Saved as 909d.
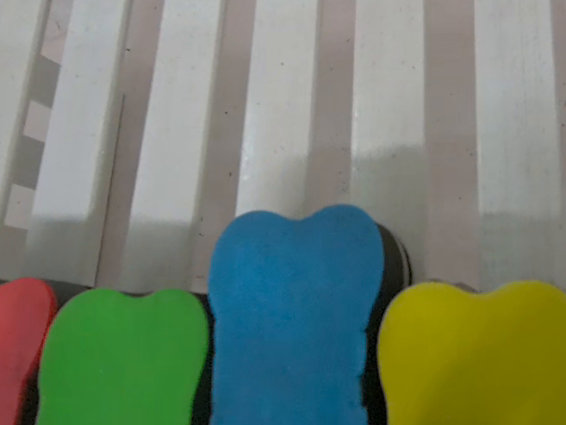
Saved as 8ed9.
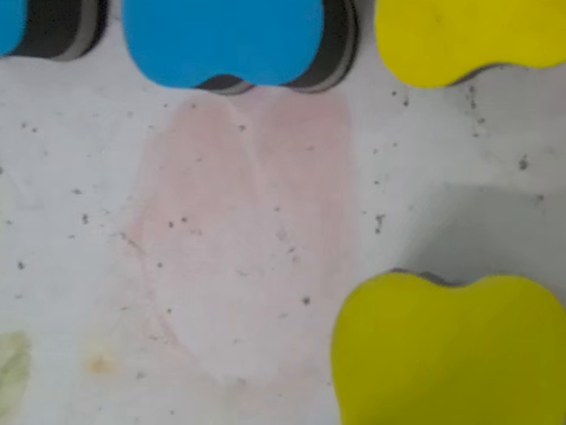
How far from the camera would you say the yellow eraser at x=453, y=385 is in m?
0.088 m.
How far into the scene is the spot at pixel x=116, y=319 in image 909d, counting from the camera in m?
Depth: 0.138 m.
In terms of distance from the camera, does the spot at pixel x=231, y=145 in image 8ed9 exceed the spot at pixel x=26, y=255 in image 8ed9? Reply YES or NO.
NO
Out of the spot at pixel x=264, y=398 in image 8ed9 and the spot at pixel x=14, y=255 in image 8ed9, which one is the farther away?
The spot at pixel x=14, y=255 in image 8ed9, I'd say.
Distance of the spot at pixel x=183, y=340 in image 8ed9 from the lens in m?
The camera is 0.145 m from the spot at pixel x=183, y=340 in image 8ed9.
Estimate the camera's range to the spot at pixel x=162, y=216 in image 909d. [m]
The camera is 0.165 m from the spot at pixel x=162, y=216 in image 909d.
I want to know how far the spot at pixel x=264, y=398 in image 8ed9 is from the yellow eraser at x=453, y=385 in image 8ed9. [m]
Just about 0.059 m.
